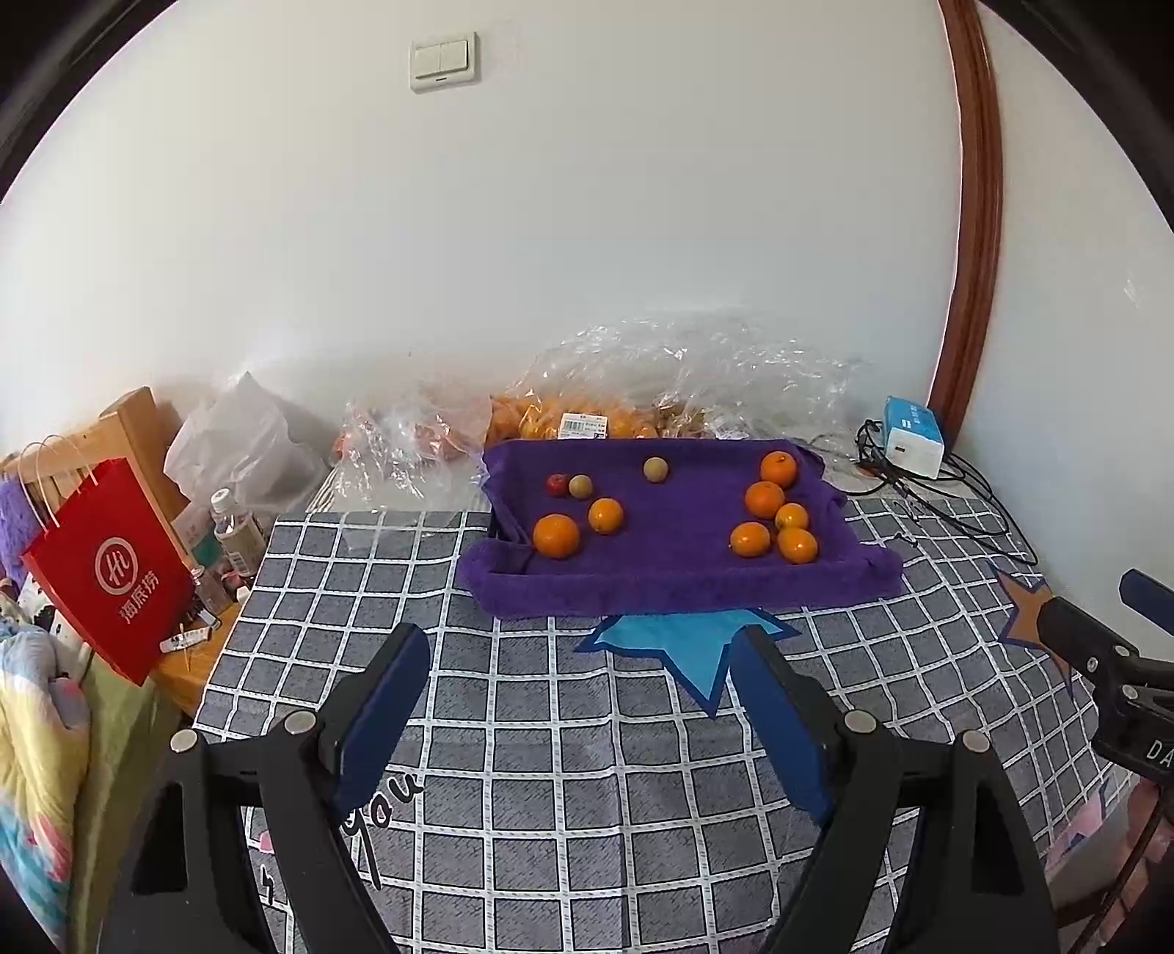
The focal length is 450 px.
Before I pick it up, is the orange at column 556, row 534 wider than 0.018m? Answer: Yes.
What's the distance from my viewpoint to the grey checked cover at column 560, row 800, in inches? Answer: 8.8
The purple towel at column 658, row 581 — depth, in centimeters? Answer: 32.7
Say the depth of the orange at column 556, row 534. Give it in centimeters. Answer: 37.9
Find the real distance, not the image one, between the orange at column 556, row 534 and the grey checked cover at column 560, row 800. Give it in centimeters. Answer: 21.5
